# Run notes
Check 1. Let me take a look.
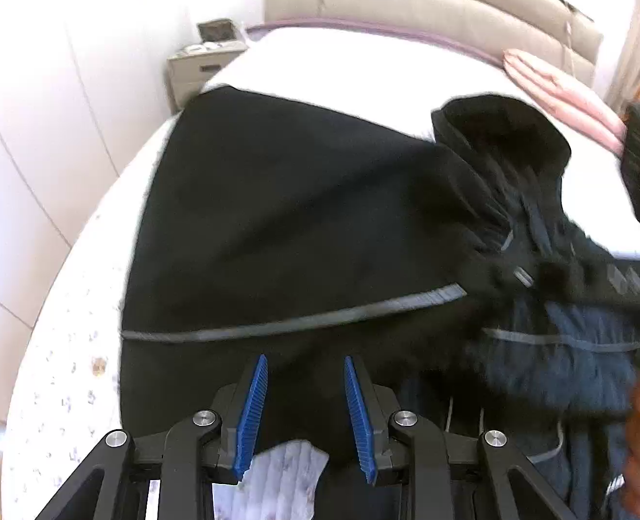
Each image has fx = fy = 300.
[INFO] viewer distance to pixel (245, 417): 8 cm
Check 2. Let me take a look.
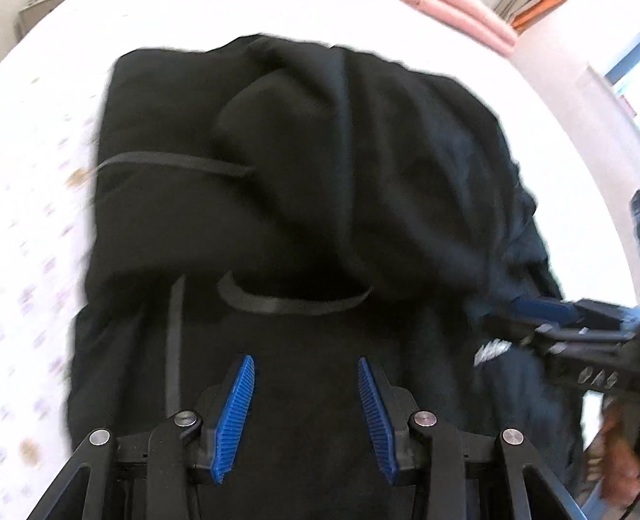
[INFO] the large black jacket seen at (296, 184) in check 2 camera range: 18 cm
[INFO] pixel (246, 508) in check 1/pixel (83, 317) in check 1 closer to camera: pixel (246, 508) in check 1
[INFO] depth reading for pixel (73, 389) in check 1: 19 cm
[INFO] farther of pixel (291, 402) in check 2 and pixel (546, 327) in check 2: pixel (291, 402) in check 2
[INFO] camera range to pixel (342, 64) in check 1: 72 cm
